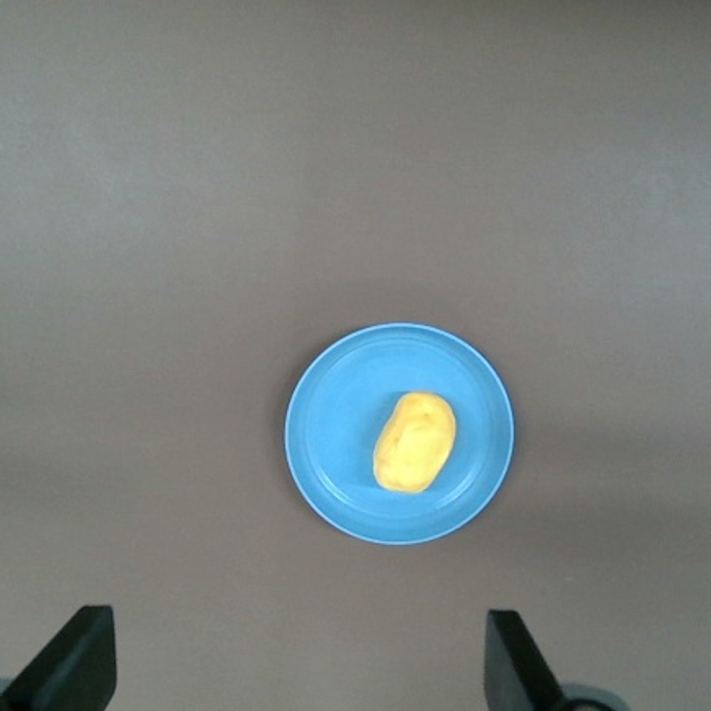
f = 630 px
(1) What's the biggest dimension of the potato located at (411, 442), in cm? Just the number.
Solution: 8.8
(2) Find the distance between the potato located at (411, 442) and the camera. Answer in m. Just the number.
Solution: 0.521
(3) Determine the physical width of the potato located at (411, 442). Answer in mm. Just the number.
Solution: 58
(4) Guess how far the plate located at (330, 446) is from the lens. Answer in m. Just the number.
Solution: 0.567
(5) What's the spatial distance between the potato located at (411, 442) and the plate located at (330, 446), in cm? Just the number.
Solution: 8.3
